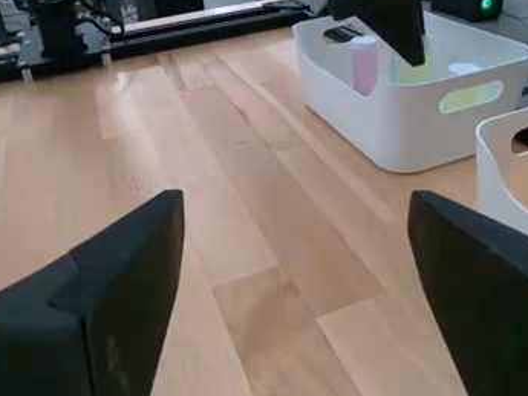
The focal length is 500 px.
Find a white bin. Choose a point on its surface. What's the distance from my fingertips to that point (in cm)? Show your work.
Where the fingertips would meet: pixel (299, 219), depth: about 10.9 cm
White bin: pixel (410, 135), depth: about 37.7 cm
Forward = object depth - fingertip depth = 37.7 - 10.9 = 26.8 cm
Right of the fingertips: about 11.1 cm
Down from the fingertips: about -1.8 cm
Straight-line distance = sqrt(forward^2 + right^2 + down^2) = sqrt(26.8^2 + 11.1^2 + (-1.8)^2) = 29.1 cm
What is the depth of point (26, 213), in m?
0.40
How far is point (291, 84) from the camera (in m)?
0.59
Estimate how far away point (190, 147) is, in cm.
47.1
